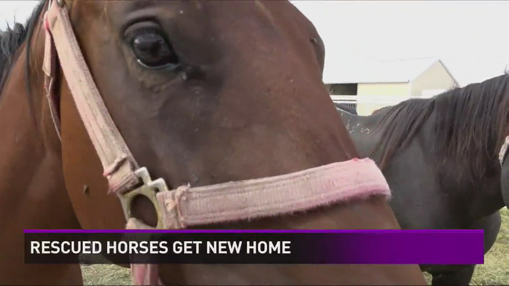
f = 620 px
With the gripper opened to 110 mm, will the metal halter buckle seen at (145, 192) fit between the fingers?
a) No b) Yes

b

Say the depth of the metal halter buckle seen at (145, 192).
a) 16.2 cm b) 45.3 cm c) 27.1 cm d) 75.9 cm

d

